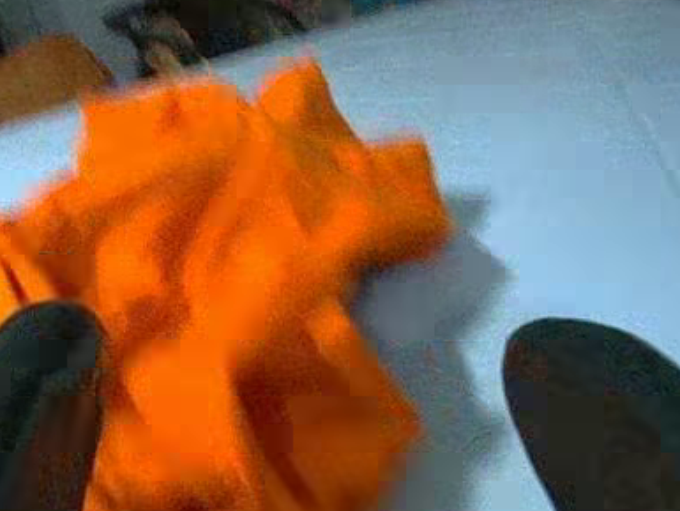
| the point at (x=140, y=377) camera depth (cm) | 16 |
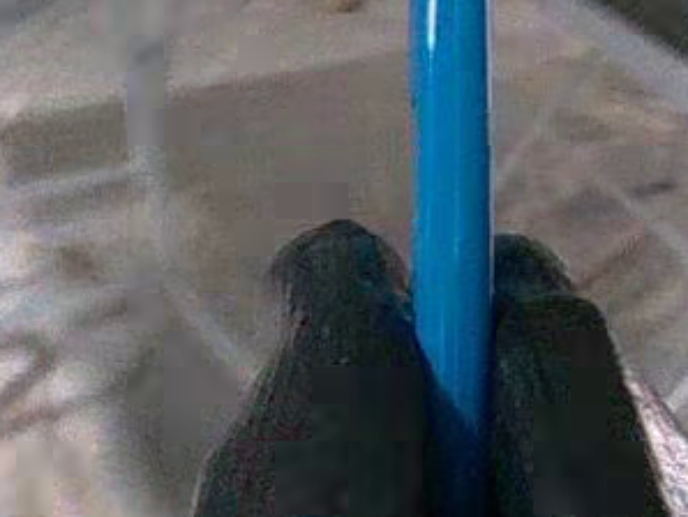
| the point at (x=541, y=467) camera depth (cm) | 6 |
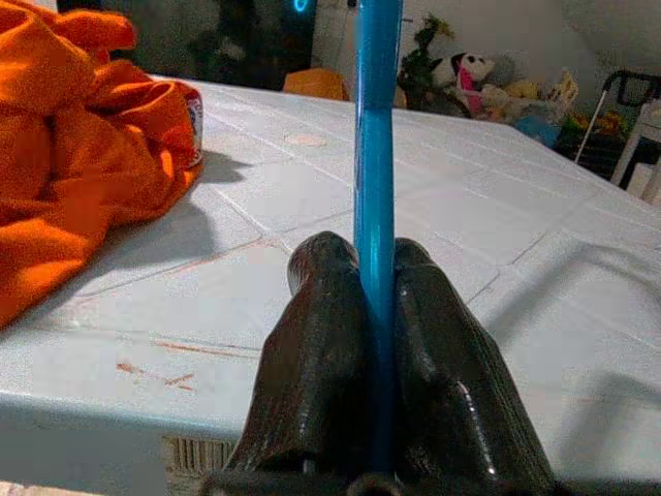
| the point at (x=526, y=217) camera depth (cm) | 35 |
